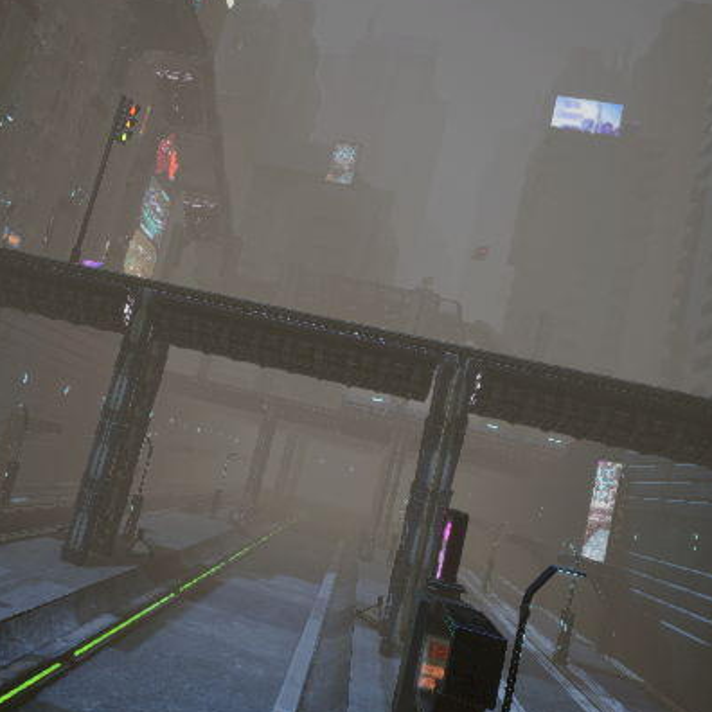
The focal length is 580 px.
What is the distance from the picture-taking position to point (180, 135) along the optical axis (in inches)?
2302

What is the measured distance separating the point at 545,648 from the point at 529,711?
1189 centimetres

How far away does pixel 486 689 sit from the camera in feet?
39.5

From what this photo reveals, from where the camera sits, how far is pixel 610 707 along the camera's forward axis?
75.6 ft

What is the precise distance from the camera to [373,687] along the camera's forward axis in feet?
58.5

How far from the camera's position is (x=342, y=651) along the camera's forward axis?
875 inches

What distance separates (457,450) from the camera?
2305 centimetres

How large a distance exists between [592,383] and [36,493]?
34.1 metres

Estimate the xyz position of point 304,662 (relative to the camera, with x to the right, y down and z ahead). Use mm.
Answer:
(-1852, 10773, 19389)

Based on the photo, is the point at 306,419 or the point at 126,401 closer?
the point at 126,401

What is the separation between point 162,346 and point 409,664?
1726 cm

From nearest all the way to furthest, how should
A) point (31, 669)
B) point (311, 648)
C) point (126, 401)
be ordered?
point (31, 669) → point (311, 648) → point (126, 401)

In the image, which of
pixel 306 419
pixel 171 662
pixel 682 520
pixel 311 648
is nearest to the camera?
pixel 171 662

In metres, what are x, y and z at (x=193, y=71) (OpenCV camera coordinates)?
(-15.06, -25.69, 52.76)

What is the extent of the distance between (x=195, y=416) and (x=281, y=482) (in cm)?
1470

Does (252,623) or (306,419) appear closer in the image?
(252,623)

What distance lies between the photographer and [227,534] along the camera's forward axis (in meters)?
41.4

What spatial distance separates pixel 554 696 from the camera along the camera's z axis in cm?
2233

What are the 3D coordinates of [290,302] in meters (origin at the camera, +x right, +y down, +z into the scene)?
(-8.49, -6.34, 71.45)

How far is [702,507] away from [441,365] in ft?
46.7

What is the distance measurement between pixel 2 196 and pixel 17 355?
63.1ft

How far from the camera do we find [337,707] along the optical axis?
16619 mm

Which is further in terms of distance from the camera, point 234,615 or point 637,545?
point 637,545
